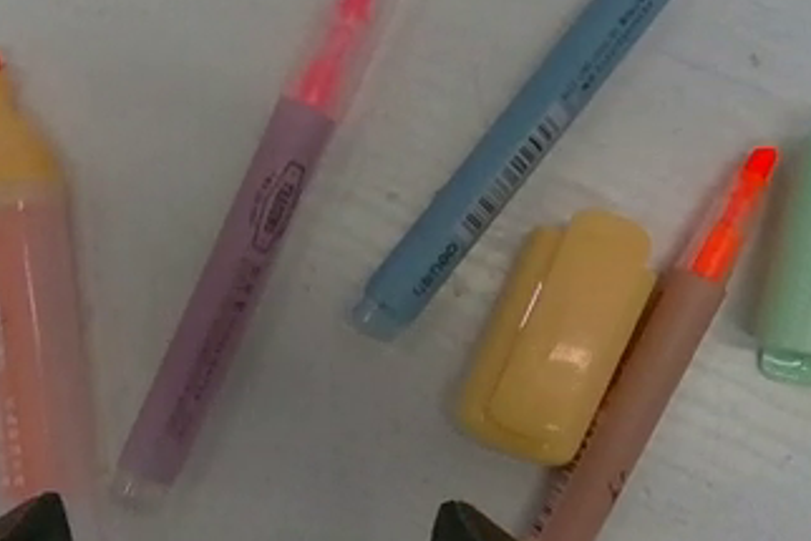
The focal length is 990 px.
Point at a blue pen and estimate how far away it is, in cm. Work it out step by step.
Position in the image: (623, 11)
Edges: (534, 75), (581, 113)
Size in pixels = √((581 - 534)² + (113 - 75)²) = 60 px
Actual size ≈ 1.1 cm
Depth = focal length × actual size / size in pixels = 990 × 1.1 / 60 = 18.1 cm
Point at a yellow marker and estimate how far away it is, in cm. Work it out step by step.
Position in the image: (578, 290)
Edges: (504, 452), (611, 216)
Size in pixels = √((611 - 504)² + (452 - 216)²) = 259 px
Actual size ≈ 4.5 cm
Depth = focal length × actual size / size in pixels = 990 × 4.5 / 259 = 17.2 cm
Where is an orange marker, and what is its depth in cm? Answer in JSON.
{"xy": [583, 491], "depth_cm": 18.0}
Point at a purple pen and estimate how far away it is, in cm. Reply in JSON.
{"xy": [316, 101], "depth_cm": 18.2}
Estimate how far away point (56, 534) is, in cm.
13.7
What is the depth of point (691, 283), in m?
0.174
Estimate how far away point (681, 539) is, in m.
0.188
